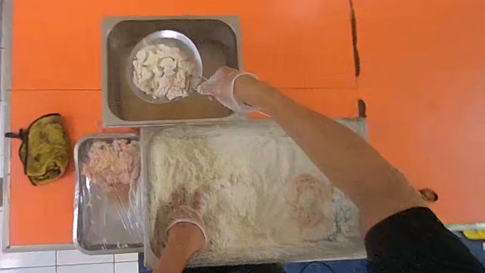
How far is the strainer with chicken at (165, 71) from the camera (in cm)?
65.1
